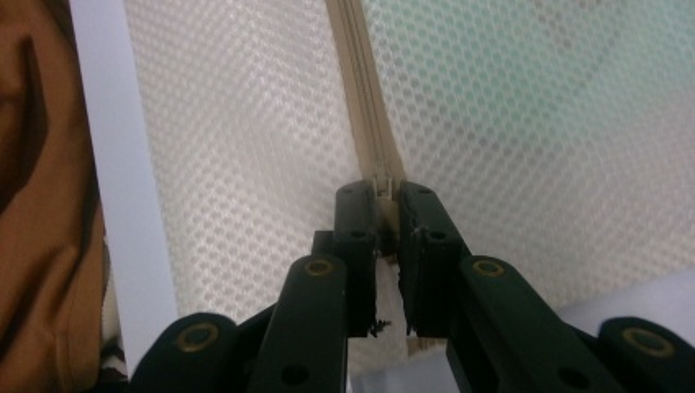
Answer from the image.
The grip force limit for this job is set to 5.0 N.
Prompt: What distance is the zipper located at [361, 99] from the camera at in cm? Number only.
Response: 12.8

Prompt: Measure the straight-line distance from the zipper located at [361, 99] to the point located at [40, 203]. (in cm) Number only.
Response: 18.7

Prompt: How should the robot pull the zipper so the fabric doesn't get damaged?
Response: Gently, along the zipper's line.

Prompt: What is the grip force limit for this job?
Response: The grip force limit is 5.0 N.

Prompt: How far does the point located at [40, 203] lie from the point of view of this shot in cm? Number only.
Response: 19.2

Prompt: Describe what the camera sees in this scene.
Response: A black two-fingered gripper reaches in from the bottom, with its fingertips at the slider of a beige zipper. The zipper runs up through pale mesh fabric, which has a greenish tint towards the upper right. Brown cloth is visible along the left edge, beside a white strip.

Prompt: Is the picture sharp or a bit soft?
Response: The picture is a bit soft and grainy, so fine details are not crisp.

